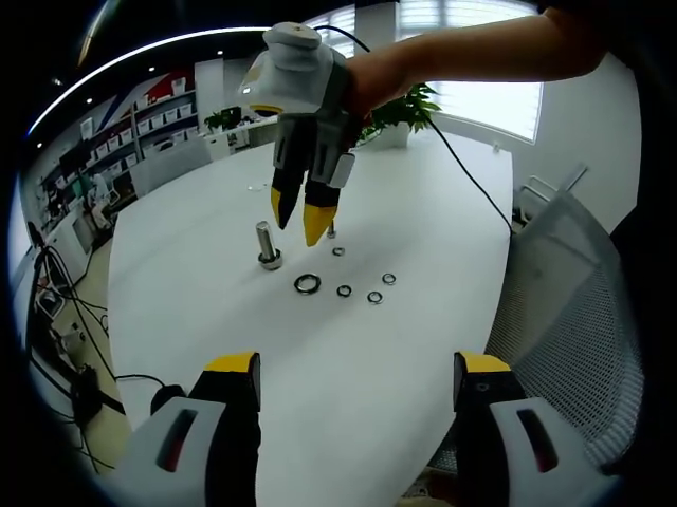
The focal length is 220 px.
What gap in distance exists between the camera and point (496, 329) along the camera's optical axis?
222 mm

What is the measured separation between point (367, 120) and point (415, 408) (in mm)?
276

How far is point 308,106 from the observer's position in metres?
0.13

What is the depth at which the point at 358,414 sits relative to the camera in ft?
0.52

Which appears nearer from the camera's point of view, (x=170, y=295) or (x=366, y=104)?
(x=366, y=104)

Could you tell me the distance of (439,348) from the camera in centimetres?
20.8

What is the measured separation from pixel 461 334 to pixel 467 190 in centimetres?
48.5

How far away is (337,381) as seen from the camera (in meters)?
0.18

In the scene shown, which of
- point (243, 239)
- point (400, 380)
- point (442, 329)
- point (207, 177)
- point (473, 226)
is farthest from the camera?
point (207, 177)

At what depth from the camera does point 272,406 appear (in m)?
0.16

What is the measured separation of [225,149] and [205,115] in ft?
8.86

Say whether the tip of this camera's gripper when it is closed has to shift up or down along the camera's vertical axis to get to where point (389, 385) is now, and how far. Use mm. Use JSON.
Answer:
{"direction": "down", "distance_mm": 58}

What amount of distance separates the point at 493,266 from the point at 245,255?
39.4 cm

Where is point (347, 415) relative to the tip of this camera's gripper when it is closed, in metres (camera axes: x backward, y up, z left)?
(-0.042, -0.077, 0.006)

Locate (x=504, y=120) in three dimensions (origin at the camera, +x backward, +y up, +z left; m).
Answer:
(-1.738, 1.566, -1.742)

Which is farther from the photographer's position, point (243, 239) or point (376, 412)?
point (243, 239)

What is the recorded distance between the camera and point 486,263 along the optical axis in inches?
12.35

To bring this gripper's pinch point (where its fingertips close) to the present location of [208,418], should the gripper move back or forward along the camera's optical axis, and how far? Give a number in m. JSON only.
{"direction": "back", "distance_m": 0.067}

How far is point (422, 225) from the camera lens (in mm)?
393

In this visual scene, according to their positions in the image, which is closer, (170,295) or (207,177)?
(170,295)

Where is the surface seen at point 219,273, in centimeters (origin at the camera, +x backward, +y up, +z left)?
(-29.1, -2.2, 19.5)

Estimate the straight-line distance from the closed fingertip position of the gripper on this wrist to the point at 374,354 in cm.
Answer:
10.0

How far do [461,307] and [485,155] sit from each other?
4.131ft

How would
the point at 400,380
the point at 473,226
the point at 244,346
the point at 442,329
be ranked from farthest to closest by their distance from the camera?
the point at 473,226 > the point at 442,329 > the point at 244,346 > the point at 400,380

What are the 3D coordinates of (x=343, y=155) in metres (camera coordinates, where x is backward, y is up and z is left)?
(-0.171, 0.085, 0.006)

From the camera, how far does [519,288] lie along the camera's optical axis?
26.4cm

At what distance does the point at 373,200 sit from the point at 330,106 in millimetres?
336
